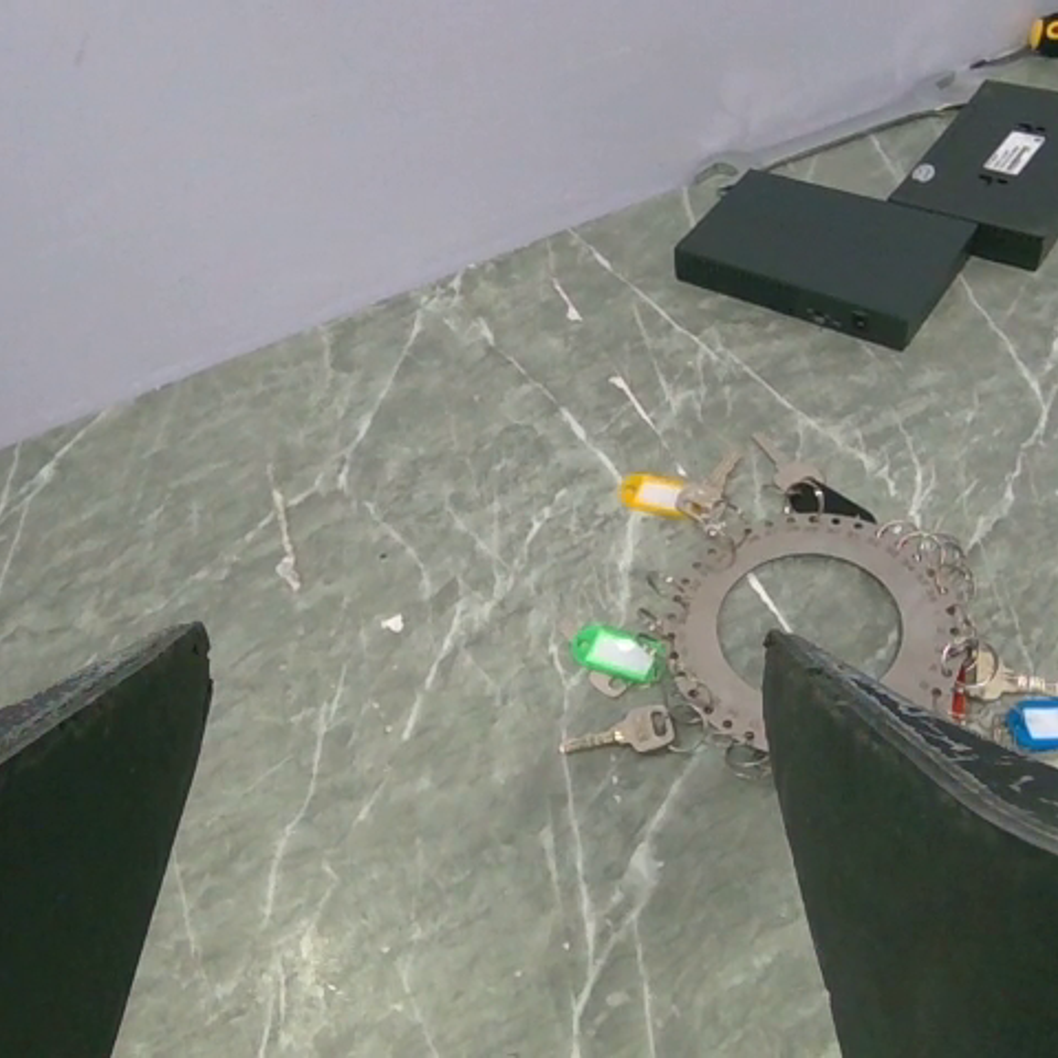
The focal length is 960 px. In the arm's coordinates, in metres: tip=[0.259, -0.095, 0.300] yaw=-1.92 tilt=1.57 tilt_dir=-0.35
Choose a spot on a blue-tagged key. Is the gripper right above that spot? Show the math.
Blue-tagged key: pixel (1052, 721)
Going straight down, the gripper lands at: (630, 1044)
Error right in the picture: about 0.191 m
Error up in the picture: about 0.118 m
Picture right, in the arm's axes = (cos(yaw), sin(yaw)) = (cos(-1.92), sin(-1.92)) = (-0.342, -0.940)
Picture up, in the arm's axes = (-sin(yaw), cos(yaw)) = (0.940, -0.342)
Move = error right * picture right + error up * picture up = 0.191 * (-0.342, -0.940) + 0.118 * (0.940, -0.342) = (0.046, -0.220) m
New position = tip + move = (0.259, -0.095) + (0.046, -0.220) = (0.305, -0.315) m
Distance to move = sqrt(0.046^2 + (-0.220)^2) = 0.225 m
Lined up (within 0.02 m)? 0.225 >= 0.02, so no
